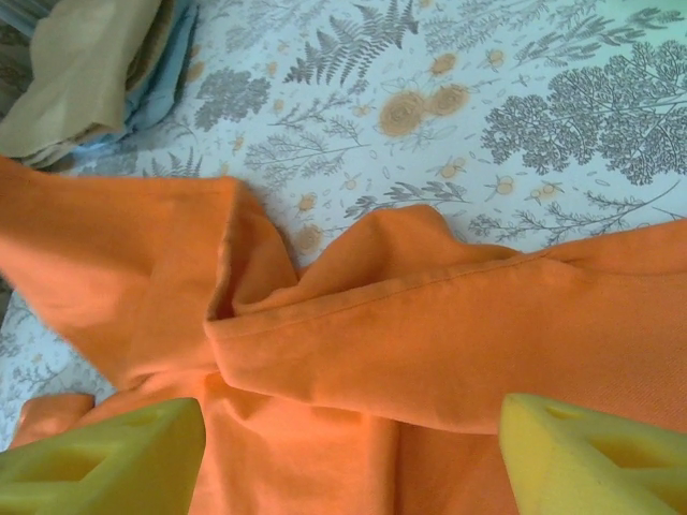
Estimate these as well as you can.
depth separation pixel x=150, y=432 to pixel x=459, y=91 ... 11.0 in
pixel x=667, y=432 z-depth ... 2.8 in
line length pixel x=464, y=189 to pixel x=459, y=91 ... 3.6 in
